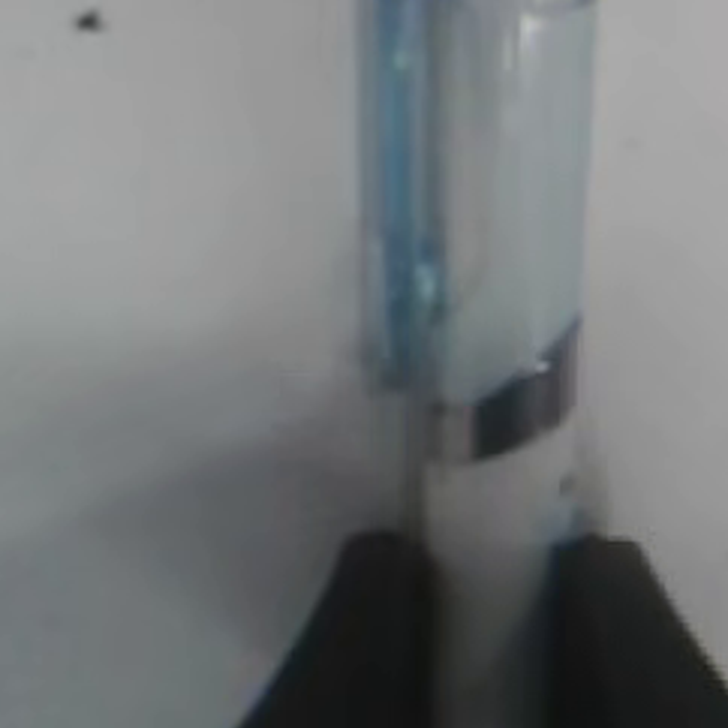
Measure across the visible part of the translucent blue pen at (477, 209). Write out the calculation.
Physical span ≈ 1.5 cm
Opposite edges: (381, 206), (583, 214)
Apparent span = √((583 − 381)² + (214 − 206)²) = 202 px
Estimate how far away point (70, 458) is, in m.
0.12
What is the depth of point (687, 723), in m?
0.09
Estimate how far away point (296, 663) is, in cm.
9.7
